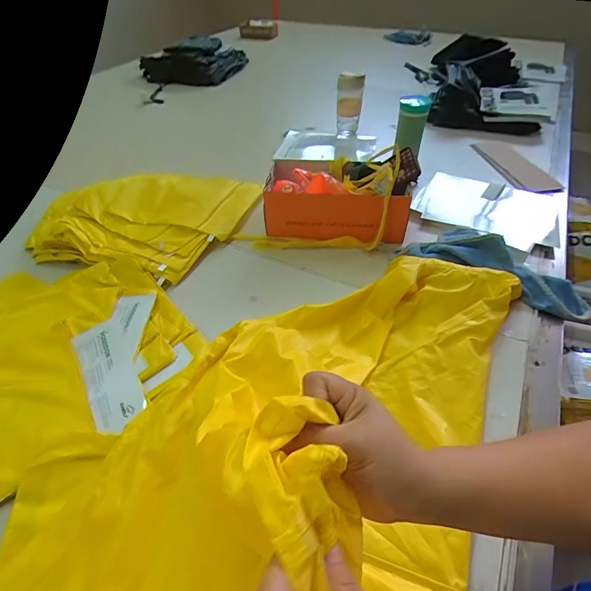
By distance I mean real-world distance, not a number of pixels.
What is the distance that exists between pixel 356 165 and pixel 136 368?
61.6 centimetres

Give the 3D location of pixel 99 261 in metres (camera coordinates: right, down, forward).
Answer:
(-0.401, -0.069, 0.750)

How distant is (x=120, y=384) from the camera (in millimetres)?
541

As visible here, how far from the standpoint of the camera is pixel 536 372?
0.57 meters

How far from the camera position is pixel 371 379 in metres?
0.55

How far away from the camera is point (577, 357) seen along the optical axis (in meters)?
1.22

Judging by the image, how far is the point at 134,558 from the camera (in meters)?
0.40

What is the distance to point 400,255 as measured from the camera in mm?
734

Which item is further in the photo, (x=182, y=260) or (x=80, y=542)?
(x=182, y=260)

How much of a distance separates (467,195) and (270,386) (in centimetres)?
95.8

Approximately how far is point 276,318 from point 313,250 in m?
0.26

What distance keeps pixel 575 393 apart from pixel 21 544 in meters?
1.36

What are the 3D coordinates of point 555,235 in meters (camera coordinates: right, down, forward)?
(1.157, -0.268, 1.629)

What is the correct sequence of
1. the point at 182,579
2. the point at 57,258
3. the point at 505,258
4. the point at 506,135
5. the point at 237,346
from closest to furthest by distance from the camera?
the point at 182,579, the point at 237,346, the point at 505,258, the point at 57,258, the point at 506,135

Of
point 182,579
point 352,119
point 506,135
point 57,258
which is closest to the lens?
point 182,579

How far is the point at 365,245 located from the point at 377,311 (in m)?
0.21

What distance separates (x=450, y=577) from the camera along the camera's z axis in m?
0.37

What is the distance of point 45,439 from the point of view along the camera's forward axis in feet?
1.62

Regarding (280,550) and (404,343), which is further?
(404,343)

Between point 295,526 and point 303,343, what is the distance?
405 millimetres

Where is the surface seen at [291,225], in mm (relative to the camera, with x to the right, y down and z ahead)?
(-9, -153, 802)

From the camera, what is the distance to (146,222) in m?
0.84

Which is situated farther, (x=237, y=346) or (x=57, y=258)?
(x=57, y=258)
